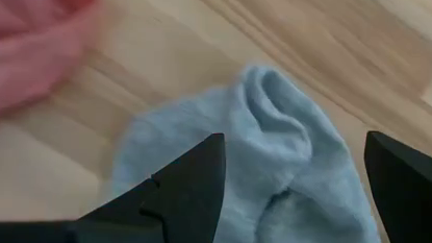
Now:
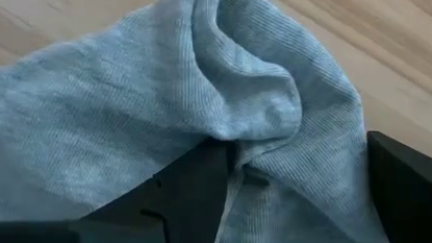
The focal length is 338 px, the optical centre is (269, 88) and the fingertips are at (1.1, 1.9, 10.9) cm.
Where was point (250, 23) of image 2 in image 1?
[281, 95]
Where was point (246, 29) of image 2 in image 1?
[278, 99]
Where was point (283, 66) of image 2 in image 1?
[302, 124]
